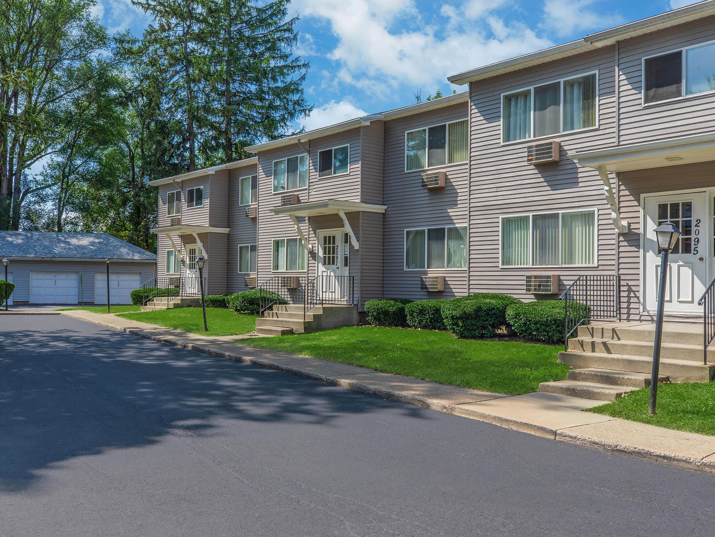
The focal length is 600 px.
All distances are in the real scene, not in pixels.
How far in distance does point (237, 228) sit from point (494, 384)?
20.3 meters

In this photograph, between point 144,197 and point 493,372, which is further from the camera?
point 144,197

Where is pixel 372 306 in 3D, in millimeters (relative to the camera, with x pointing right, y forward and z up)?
(452, 17561, -1124)

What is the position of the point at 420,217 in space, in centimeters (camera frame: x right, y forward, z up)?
(192, 1815, 153)

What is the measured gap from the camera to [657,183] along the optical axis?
39.9 feet

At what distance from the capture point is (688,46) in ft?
39.2

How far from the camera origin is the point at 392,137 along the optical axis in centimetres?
1931

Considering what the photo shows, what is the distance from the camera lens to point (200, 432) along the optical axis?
274 inches

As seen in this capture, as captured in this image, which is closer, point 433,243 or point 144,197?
point 433,243

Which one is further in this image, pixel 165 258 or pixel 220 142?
pixel 220 142

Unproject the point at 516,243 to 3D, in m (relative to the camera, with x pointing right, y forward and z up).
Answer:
(4.01, 15.11, 0.63)

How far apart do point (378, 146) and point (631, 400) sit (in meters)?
13.1

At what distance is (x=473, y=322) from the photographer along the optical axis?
1389 cm

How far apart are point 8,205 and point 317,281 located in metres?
32.3

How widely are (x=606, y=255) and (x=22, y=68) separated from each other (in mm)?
42019

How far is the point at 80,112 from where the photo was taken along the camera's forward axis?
43.1 m

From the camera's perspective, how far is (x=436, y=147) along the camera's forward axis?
703 inches

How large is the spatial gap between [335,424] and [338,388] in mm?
2501

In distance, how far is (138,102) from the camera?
4348 centimetres

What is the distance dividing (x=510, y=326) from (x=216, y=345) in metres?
7.25

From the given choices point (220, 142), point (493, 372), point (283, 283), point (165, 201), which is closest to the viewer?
point (493, 372)

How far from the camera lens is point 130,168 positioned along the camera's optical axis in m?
48.1

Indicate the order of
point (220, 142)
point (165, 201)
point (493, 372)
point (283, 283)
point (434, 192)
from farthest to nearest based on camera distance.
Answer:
point (220, 142) > point (165, 201) > point (283, 283) > point (434, 192) > point (493, 372)
